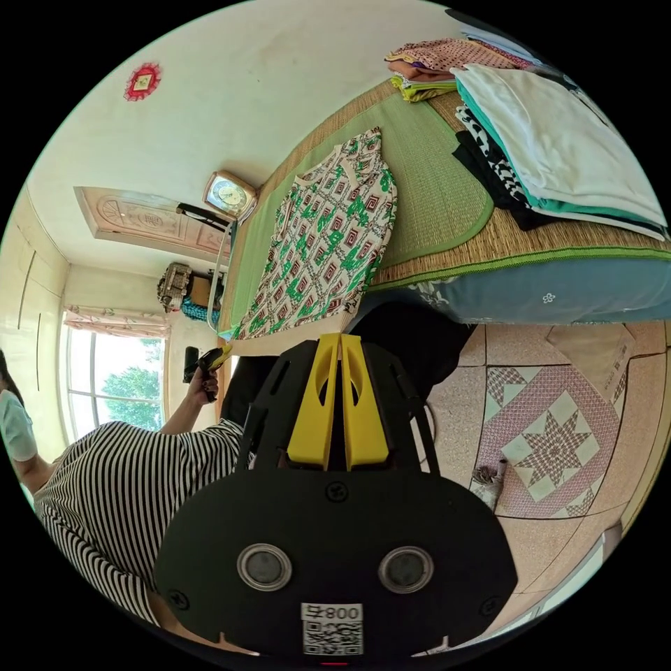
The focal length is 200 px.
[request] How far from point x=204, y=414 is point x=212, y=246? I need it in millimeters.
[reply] about 2555 millimeters
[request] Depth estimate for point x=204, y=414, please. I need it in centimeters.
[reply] about 264.8 centimeters
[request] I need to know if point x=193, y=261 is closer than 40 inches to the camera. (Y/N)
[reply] N
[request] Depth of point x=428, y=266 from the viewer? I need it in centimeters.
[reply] about 25.4 centimeters
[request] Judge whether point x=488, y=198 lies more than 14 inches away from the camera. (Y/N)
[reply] N
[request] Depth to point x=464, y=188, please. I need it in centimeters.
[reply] about 21.2 centimeters
